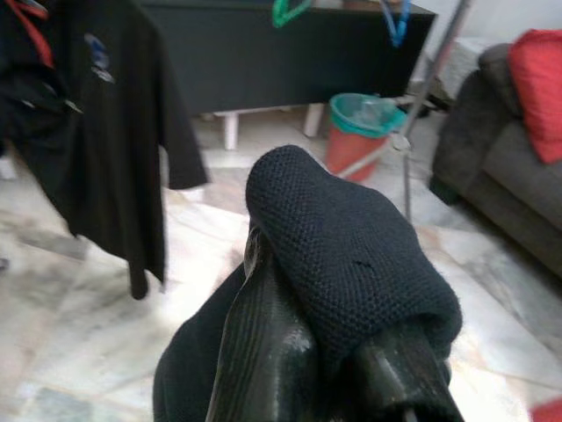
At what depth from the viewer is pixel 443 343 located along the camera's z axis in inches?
2.77

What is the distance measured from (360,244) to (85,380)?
89.6 centimetres

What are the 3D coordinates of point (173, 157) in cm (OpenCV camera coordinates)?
(-15.3, -7.2, 49.6)

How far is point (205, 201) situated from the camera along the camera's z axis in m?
1.19

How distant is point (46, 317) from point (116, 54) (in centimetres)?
70.5

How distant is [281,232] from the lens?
0.215 feet

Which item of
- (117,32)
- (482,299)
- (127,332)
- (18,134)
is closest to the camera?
(117,32)

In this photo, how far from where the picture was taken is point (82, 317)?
2.787ft

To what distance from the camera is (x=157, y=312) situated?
88.1cm

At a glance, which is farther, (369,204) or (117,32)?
(117,32)

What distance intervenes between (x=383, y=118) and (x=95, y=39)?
1.02 m

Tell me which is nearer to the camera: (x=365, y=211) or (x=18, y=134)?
(x=365, y=211)

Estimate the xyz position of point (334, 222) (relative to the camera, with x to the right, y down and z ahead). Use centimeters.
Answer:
(0.9, 0.2, 6.6)

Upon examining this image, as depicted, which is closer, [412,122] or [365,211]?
[365,211]

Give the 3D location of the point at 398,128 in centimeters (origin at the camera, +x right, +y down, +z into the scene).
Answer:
(40.5, -28.3, 124.9)

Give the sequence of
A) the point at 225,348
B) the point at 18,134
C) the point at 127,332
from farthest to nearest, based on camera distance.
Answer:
1. the point at 127,332
2. the point at 18,134
3. the point at 225,348

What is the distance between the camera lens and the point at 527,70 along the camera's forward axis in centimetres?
95.4

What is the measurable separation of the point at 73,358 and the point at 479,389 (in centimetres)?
95.6

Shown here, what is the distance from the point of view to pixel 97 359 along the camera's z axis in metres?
0.79

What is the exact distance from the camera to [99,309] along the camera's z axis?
0.87 metres

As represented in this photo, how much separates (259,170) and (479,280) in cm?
124.6

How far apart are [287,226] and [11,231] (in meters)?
1.20

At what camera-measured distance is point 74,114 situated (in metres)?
0.53
